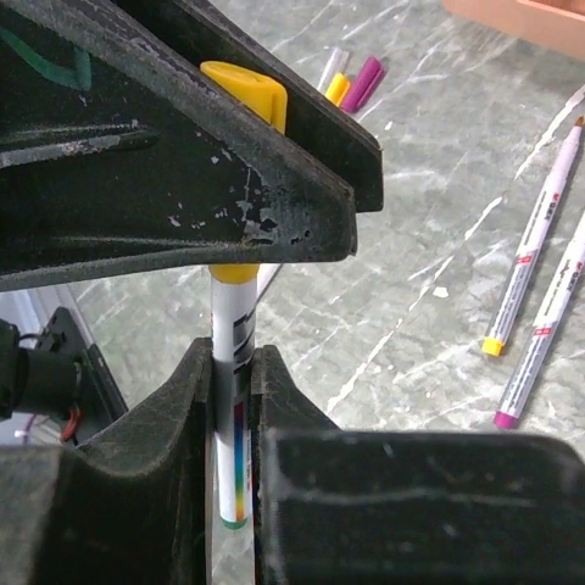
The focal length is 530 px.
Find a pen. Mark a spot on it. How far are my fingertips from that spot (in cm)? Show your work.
Where the fingertips would meet: at (241, 356), depth ≈ 14.9 cm
Pen: at (544, 210), depth ≈ 27.6 cm
Ahead = object depth − fingertip depth = 27.6 − 14.9 = 12.7 cm
Right of the fingertips ≈ 15.4 cm
Down from the fingertips ≈ -6.1 cm
Total distance = √(ahead² + right² + down²) = √(12.7² + 15.4² + (-6.1)²) = 20.9 cm
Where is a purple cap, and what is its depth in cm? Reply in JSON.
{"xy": [372, 72], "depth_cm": 38.1}
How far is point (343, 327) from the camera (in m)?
0.351
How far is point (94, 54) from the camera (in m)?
0.079
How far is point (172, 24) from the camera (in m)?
0.094
